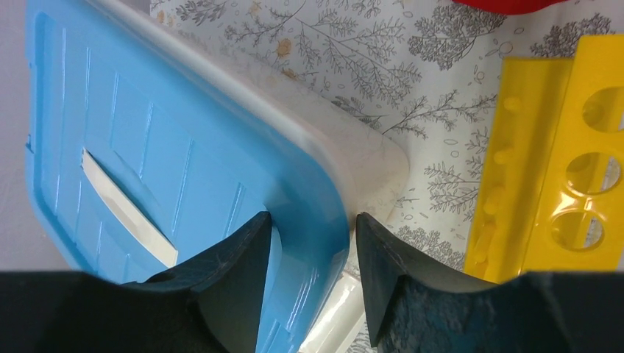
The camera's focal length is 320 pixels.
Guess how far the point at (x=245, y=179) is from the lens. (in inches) 5.8 inches.
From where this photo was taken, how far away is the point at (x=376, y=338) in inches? 3.8 inches.
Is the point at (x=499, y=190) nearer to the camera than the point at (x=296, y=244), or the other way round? The point at (x=296, y=244).
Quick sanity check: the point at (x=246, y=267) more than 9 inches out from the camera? No.
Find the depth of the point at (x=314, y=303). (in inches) 5.7 inches.
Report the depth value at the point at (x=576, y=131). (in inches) 6.4 inches.
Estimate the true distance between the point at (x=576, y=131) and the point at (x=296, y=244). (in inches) 6.1 inches.
